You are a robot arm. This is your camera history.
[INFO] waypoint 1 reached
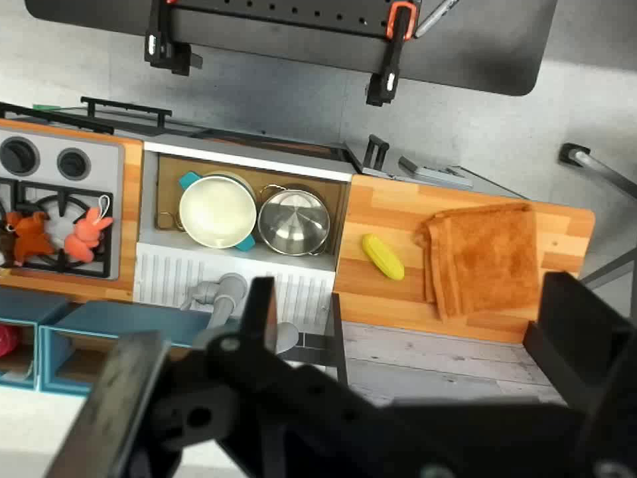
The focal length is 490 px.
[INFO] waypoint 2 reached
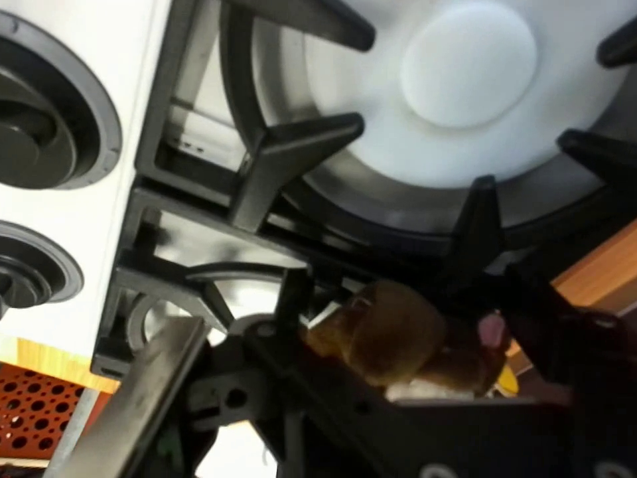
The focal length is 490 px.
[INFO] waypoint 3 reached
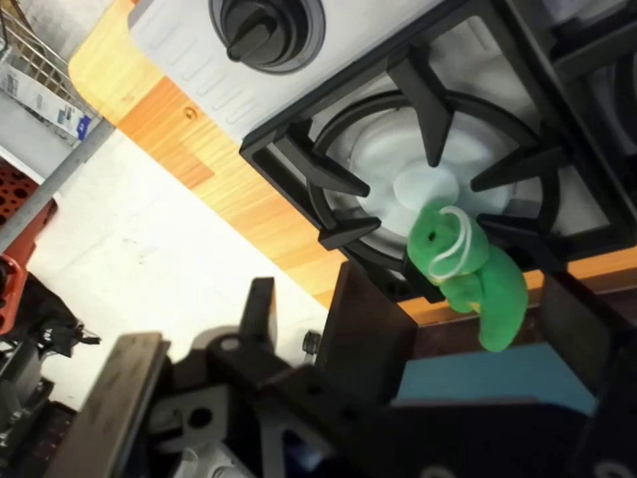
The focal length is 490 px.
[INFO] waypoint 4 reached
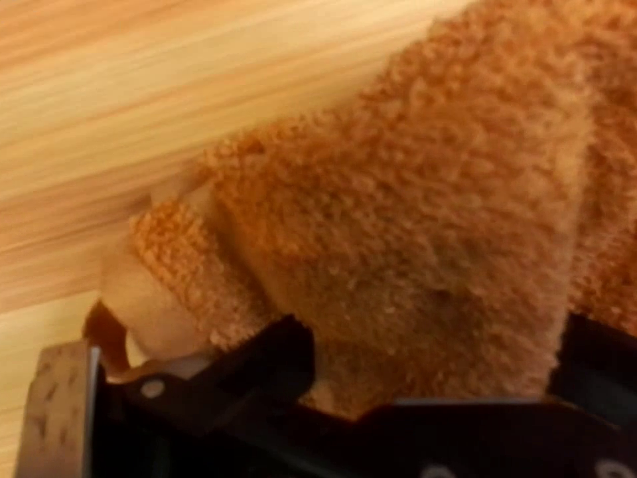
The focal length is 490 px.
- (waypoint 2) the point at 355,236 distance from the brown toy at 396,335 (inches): 1.3
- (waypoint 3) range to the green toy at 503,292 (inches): 8.2
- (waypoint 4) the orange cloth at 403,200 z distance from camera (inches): 4.5
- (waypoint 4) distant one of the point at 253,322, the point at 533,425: point at 253,322
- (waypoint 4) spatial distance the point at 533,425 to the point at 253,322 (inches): 2.9
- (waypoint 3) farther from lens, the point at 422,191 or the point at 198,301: point at 198,301
